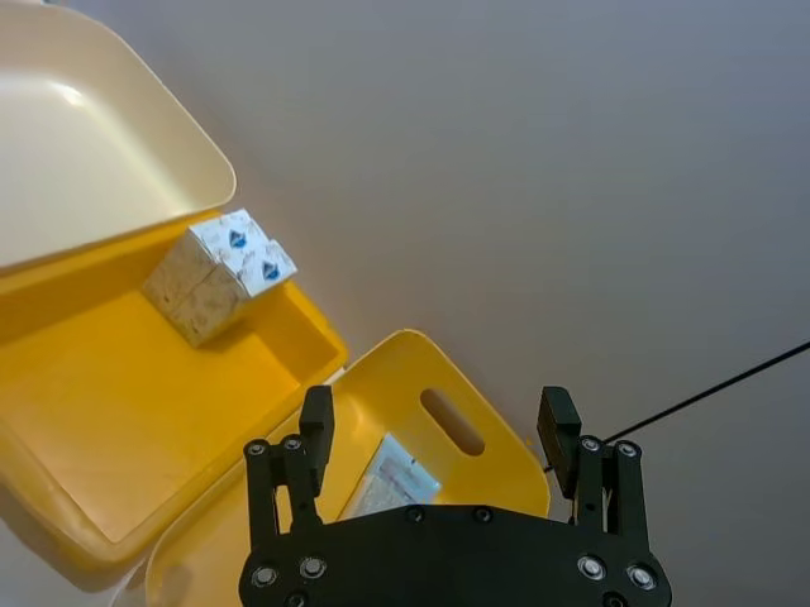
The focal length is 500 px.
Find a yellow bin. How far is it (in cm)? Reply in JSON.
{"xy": [124, 420], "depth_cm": 36.5}
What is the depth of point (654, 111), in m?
0.32
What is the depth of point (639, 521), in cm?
13.1
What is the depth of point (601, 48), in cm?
32.3
